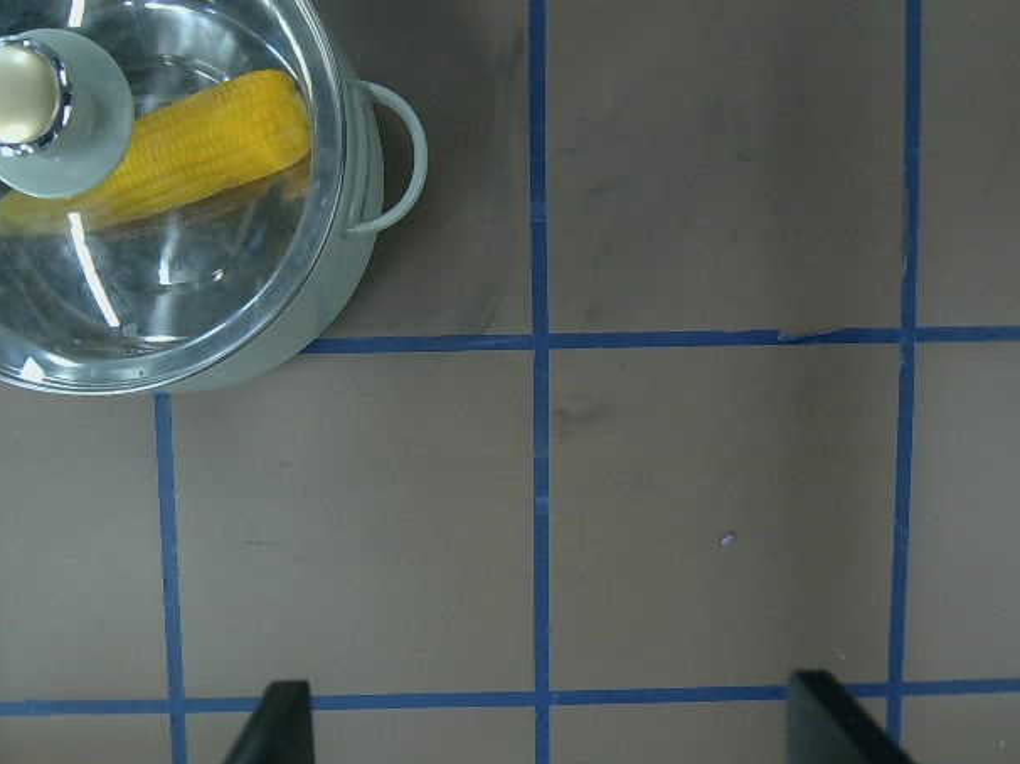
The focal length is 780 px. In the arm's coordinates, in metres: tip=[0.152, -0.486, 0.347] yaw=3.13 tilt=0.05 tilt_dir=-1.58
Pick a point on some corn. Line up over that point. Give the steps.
Corn: pixel (236, 133)
Where the gripper would land: (506, 473)
Offset right in the picture ≈ -0.136 m
Offset up in the picture ≈ 0.187 m
Picture right, in the arm's axes = (cos(yaw), sin(yaw)) = (cos(3.13), sin(3.13)) = (-1.000, 0.012)
Picture up, in the arm's axes = (-sin(yaw), cos(yaw)) = (-0.012, -1.000)
Move = offset right × picture right + offset up × picture up = -0.136 × (-1.000, 0.012) + 0.187 × (-0.012, -1.000) = (0.134, -0.189) m
Goal = tip + move = (0.152, -0.486) + (0.134, -0.189) = (0.286, -0.675) m
Length of the move = √(0.134² + (-0.189)²) = 0.232 m
Lined up before the move (within 0.02 m)? 0.232 ≥ 0.02, so no
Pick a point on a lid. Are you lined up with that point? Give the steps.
Lid: pixel (172, 226)
Where the gripper would land: (506, 473)
Offset right in the picture ≈ -0.181 m
Offset up in the picture ≈ 0.147 m
Picture right, in the arm's axes = (cos(yaw), sin(yaw)) = (cos(3.13), sin(3.13)) = (-1.000, 0.012)
Picture up, in the arm's axes = (-sin(yaw), cos(yaw)) = (-0.012, -1.000)
Move = offset right × picture right + offset up × picture up = -0.181 × (-1.000, 0.012) + 0.147 × (-0.012, -1.000) = (0.179, -0.149) m
Goal = tip + move = (0.152, -0.486) + (0.179, -0.149) = (0.331, -0.635) m
Length of the move = √(0.179² + (-0.149)²) = 0.233 m
Lined up (within 0.02 m)? 0.233 ≥ 0.02, so no
